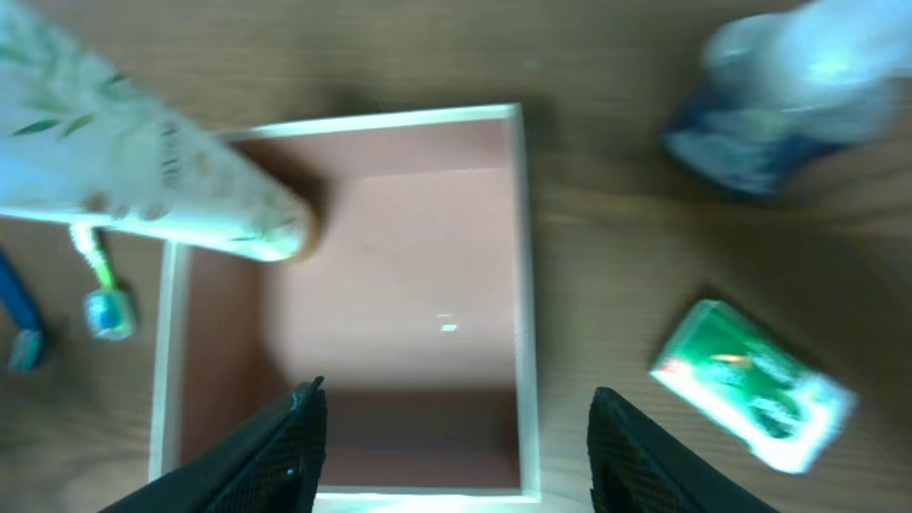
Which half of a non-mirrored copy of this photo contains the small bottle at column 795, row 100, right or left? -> right
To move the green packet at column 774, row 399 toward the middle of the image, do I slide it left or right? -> left
